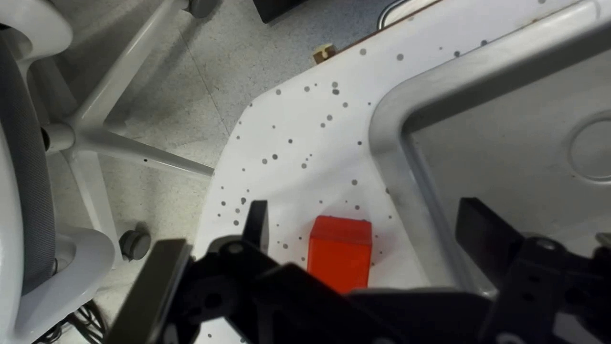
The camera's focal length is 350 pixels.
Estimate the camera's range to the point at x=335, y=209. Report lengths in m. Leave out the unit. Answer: 0.182
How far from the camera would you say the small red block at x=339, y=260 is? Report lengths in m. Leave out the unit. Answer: 0.155
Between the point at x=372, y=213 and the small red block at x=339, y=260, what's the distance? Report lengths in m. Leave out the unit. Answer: 0.035
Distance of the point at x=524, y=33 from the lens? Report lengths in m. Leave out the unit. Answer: 0.146
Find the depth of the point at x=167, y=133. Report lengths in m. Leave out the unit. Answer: 0.796
